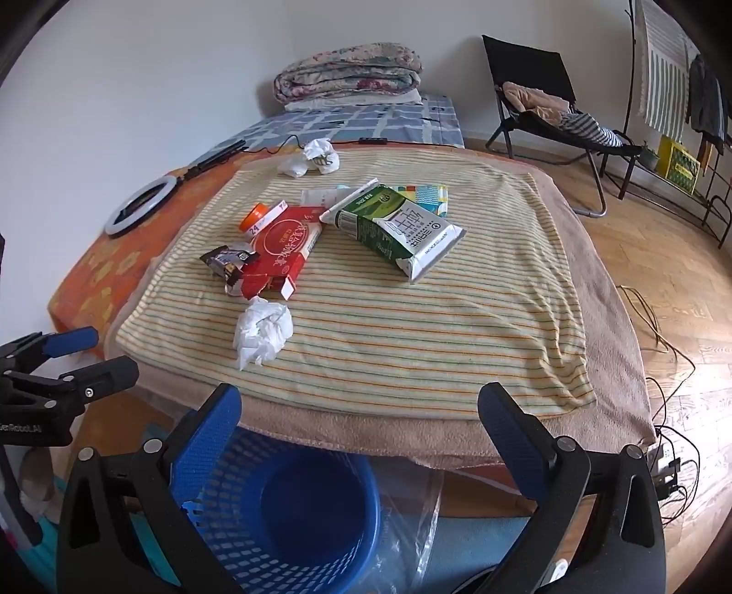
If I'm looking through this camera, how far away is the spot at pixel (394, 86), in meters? Approximately 1.015 m
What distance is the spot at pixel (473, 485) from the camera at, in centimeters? Approximately 38.5 cm
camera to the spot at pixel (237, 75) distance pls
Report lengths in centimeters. Approximately 92.0 cm
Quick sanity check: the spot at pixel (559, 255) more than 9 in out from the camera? Yes
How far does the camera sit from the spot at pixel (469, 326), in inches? Approximately 9.3 in
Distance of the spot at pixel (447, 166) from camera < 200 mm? No
